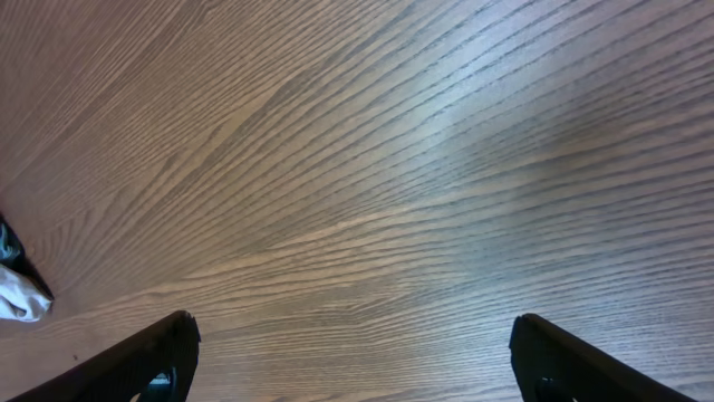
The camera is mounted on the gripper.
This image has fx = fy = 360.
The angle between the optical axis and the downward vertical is 29 deg.
